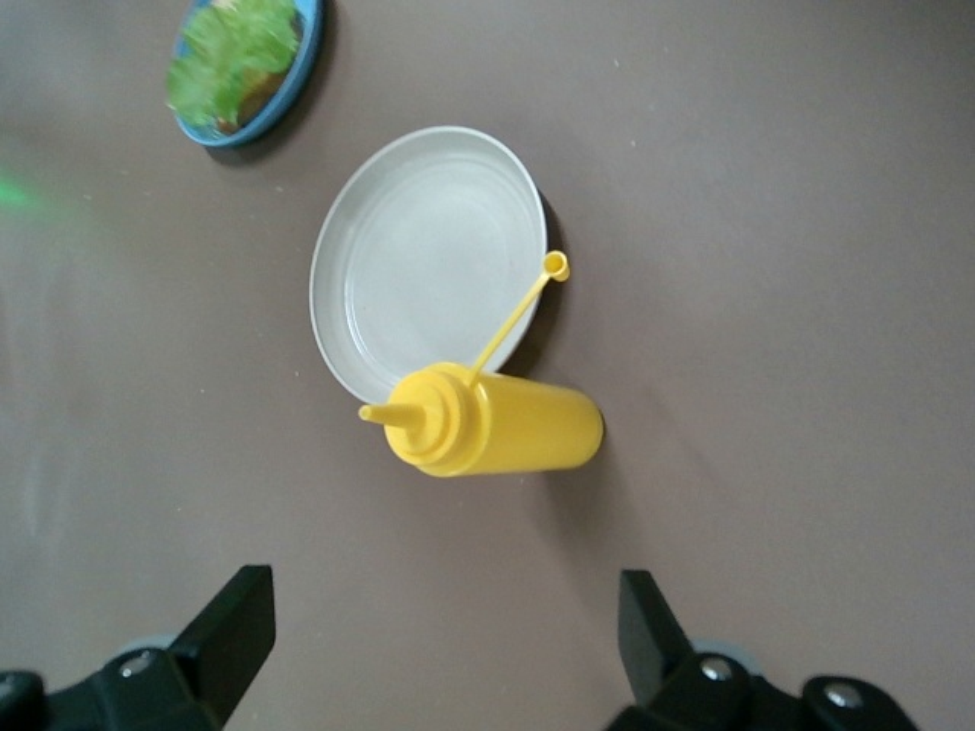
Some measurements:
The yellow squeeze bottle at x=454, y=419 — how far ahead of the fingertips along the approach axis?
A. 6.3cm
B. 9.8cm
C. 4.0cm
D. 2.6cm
A.
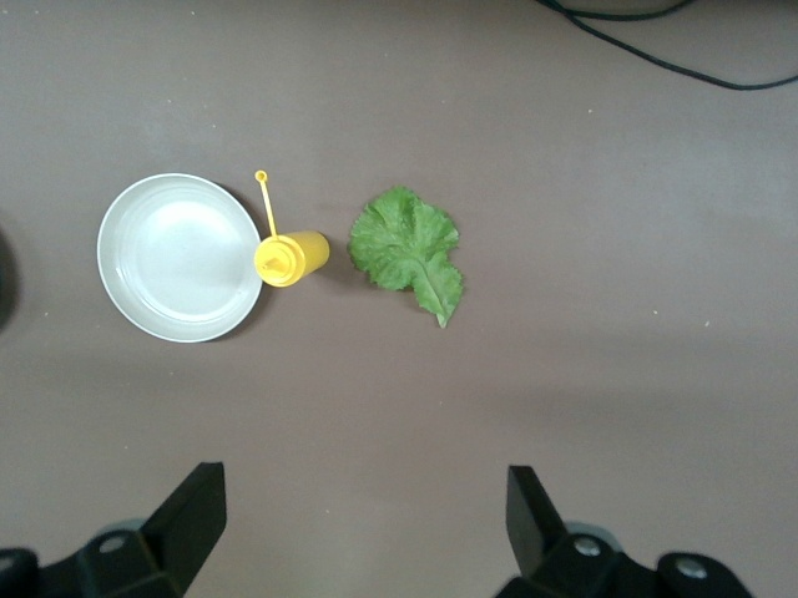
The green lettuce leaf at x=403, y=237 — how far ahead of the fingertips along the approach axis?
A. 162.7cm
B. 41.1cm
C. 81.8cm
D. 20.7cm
B.
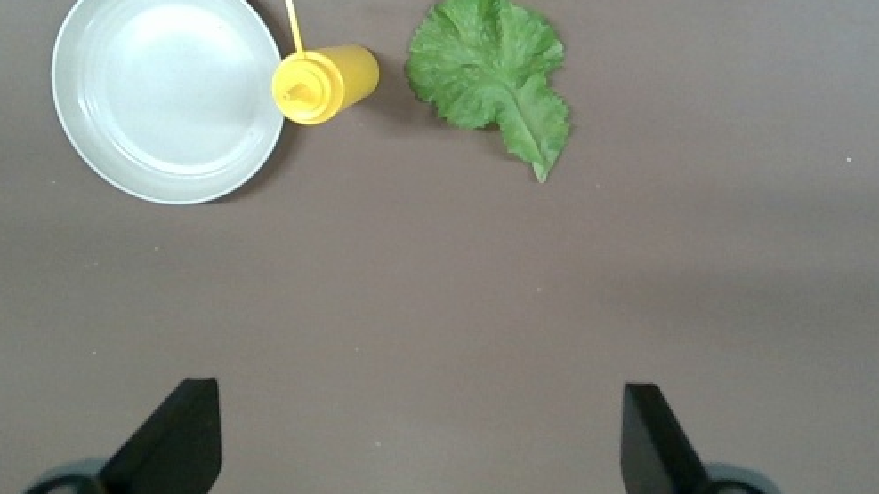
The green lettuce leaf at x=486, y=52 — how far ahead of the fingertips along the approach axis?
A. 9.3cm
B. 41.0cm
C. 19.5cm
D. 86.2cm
B.
